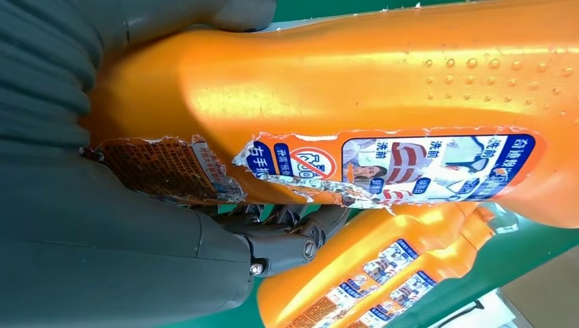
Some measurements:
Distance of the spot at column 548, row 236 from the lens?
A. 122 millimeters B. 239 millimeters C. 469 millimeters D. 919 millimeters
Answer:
C. 469 millimeters
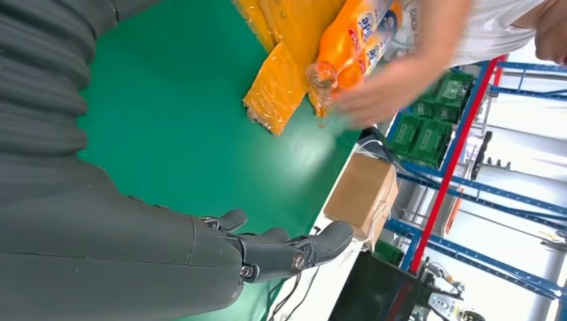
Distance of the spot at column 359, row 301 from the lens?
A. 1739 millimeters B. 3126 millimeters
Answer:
A. 1739 millimeters
